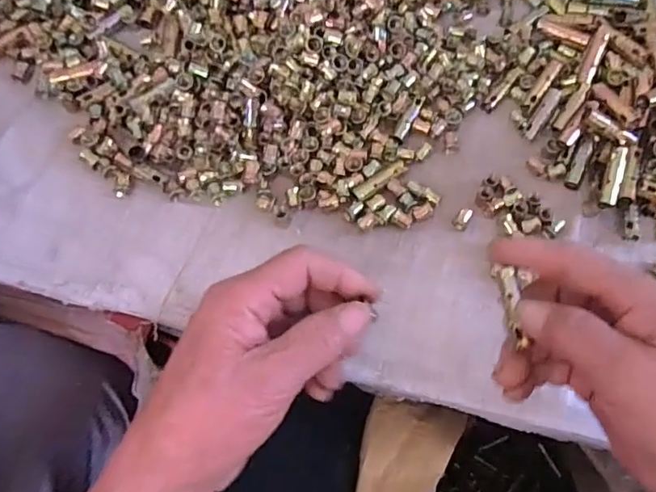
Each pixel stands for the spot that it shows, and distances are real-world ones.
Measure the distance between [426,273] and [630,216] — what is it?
0.463 ft

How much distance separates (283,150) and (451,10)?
7.12 inches

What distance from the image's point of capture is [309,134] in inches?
14.88

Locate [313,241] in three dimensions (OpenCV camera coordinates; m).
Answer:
(-0.007, -0.004, 0.362)

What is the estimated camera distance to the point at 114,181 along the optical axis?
0.39 m

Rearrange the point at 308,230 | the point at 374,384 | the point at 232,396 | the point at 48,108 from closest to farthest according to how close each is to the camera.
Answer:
the point at 232,396 → the point at 374,384 → the point at 308,230 → the point at 48,108

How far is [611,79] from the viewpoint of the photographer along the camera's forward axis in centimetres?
34.7

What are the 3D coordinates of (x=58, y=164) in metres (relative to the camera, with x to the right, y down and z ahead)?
(-0.178, -0.056, 0.396)

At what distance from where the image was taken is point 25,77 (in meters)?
0.43

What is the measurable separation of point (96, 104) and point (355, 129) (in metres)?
0.18

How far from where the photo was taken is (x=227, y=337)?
24.0 centimetres

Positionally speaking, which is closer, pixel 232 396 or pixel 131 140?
pixel 232 396

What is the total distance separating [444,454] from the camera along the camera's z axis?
33.1 centimetres

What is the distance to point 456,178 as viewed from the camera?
0.36 m

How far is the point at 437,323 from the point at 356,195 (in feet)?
0.33

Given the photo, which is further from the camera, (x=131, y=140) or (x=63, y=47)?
(x=63, y=47)

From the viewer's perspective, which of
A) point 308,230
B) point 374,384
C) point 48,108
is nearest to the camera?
point 374,384

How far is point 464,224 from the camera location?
0.34 m

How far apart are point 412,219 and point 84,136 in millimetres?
234

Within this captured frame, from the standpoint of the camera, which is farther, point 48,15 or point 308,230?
point 48,15

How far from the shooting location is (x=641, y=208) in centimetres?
32.6

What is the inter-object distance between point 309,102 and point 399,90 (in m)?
0.07

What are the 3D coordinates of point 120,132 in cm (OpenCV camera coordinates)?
(-13.8, -7.9, 39.1)
